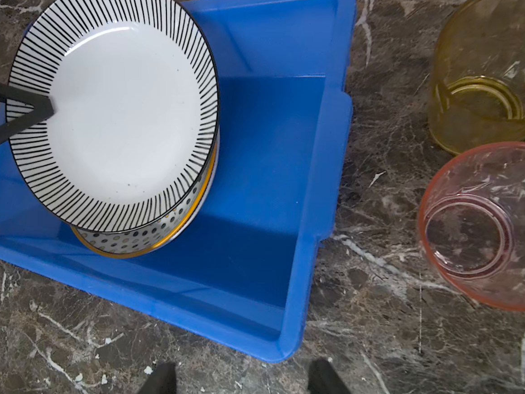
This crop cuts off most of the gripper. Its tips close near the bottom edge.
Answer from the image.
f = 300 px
[INFO] fingertip closer (the striped-rim plate at (120, 104) or the dotted-rim plate at (134, 241)): The dotted-rim plate
